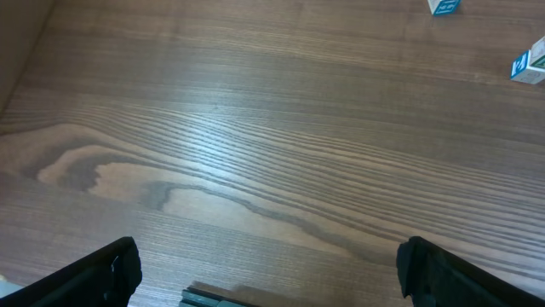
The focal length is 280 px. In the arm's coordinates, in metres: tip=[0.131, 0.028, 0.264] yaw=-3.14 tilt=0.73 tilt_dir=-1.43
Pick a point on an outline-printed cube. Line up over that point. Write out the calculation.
Outline-printed cube: pixel (526, 73)
Spot straight below the gripper: (297, 235)
Error right in the image: about 0.301 m
Error up in the image: about 0.206 m
Image right, in the arm's axes = (cos(yaw), sin(yaw)) = (cos(-3.14), sin(-3.14)) = (-1.000, -0.002)
Image up, in the arm's axes = (-sin(yaw), cos(yaw)) = (0.002, -1.000)
Move = error right * image right + error up * image up = 0.301 * (-1.000, -0.002) + 0.206 * (0.002, -1.000) = (-0.301, -0.207) m
New position = tip + move = (0.131, 0.028) + (-0.301, -0.207) = (-0.170, -0.179) m
Distance to move = sqrt((-0.301)^2 + (-0.207)^2) = 0.365 m
Lined up to begin with (within 0.02 m)? 0.365 >= 0.02, so no
